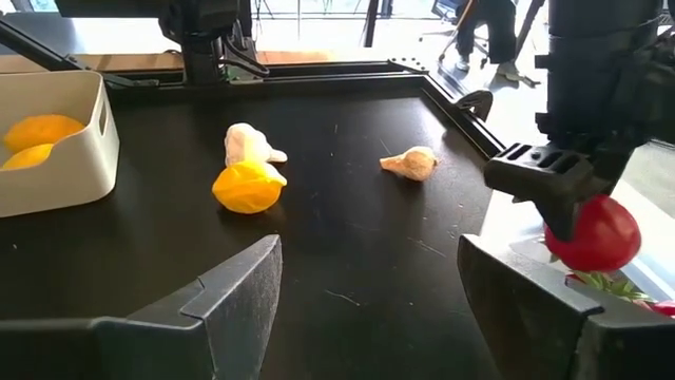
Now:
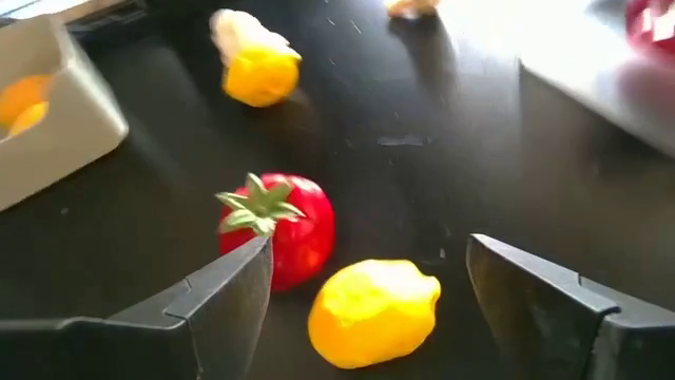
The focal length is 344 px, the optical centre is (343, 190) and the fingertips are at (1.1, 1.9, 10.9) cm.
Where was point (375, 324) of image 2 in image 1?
out of view
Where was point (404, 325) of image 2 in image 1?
out of view
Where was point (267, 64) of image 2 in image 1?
[253, 184]
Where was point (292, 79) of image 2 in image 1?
[270, 201]
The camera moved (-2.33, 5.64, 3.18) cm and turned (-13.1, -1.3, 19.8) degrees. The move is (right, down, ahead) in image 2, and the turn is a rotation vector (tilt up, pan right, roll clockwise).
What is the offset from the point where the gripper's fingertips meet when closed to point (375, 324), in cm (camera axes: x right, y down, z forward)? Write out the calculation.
Same point in image 1: out of view, so can't triangulate
Estimated depth ≈ 15.8 cm
Right of the camera = (x − centre x) × depth / focal length = (375 − 343) × 15.8 / 344 = 1.5 cm
Down from the camera = (y − centre y) × depth / focal length = (324 − 190) × 15.8 / 344 = 6.2 cm
Offset = (right, down, depth) − fingertips = (1.5, 6.2, 15.8) − (1.1, 1.9, 10.9) = (0.4, 4.3, 4.9) cm
Between the fingers? no
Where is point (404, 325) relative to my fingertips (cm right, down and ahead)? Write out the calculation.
Same point in image 1: out of view, so can't triangulate
Estimated depth ≈ 16.1 cm
Right of the camera = (x − centre x) × depth / focal length = (404 − 343) × 16.1 / 344 = 2.9 cm
Down from the camera = (y − centre y) × depth / focal length = (325 − 190) × 16.1 / 344 = 6.3 cm
Offset = (right, down, depth) − fingertips = (2.9, 6.3, 16.1) − (1.1, 1.9, 10.9) = (1.8, 4.4, 5.2) cm
Between the fingers? no
